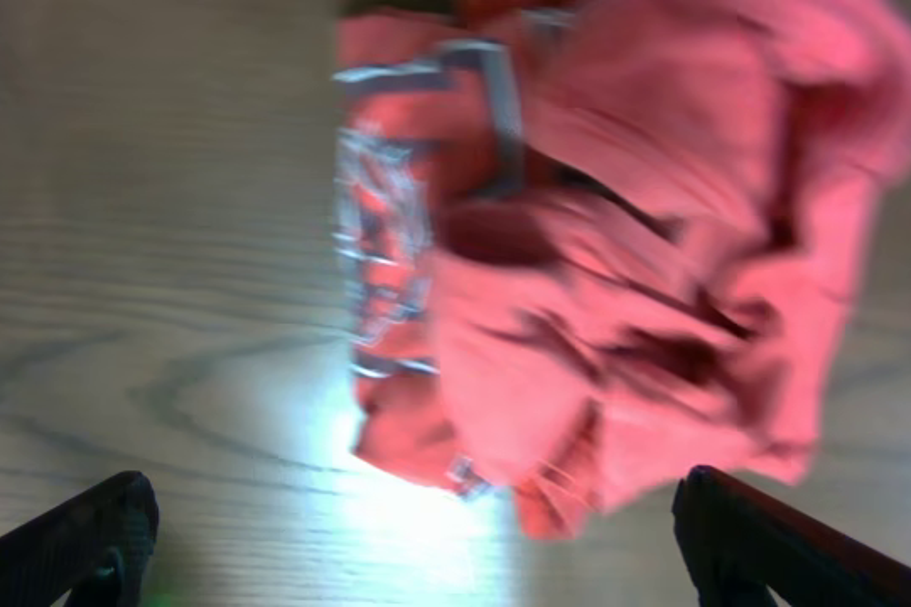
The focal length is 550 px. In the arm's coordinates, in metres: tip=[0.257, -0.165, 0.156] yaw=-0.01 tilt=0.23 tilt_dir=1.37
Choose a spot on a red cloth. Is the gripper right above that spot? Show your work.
Red cloth: pixel (599, 334)
Where the gripper would land: (399, 295)
Gap right in the picture ~ 0.066 m
Gap up in the picture ~ 0.004 m
Picture right, in the arm's axes = (cos(yaw), sin(yaw)) = (cos(-0.01), sin(-0.01)) = (1.000, -0.010)
Picture up, in the arm's axes = (-sin(yaw), cos(yaw)) = (0.010, 1.000)
Move = gap right * picture right + gap up * picture up = 0.066 * (1.000, -0.010) + 0.004 * (0.010, 1.000) = (0.066, 0.003) m
Goal = tip + move = (0.257, -0.165) + (0.066, 0.003) = (0.323, -0.162) m
Length of the move = sqrt(0.066**2 + 0.003**2) = 0.066 m
Lined up (within 0.02 m)? 0.066 >= 0.02, so no
